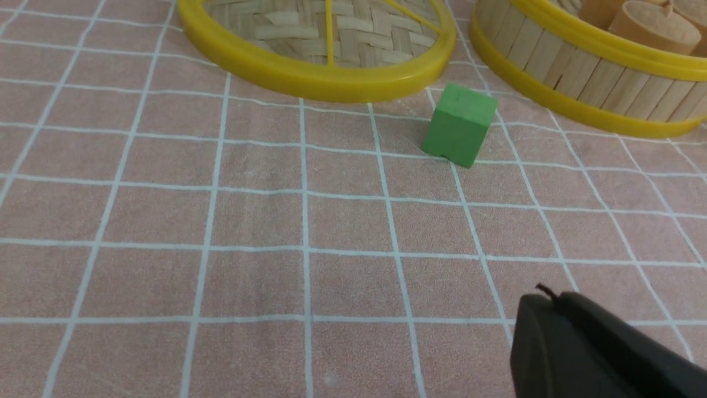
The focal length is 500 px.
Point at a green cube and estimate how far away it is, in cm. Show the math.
Location: (465, 111)
Endpoints: (447, 158), (472, 90)
Size in pixels = √((472 − 447)² + (158 − 90)²) = 72 px
True size ≈ 4.6 cm
Depth = focal length × true size ÷ size in pixels = 500 × 4.6 ÷ 72 = 31.9 cm
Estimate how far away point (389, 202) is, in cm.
28.6
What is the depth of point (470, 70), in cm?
40.8
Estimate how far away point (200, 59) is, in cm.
34.8
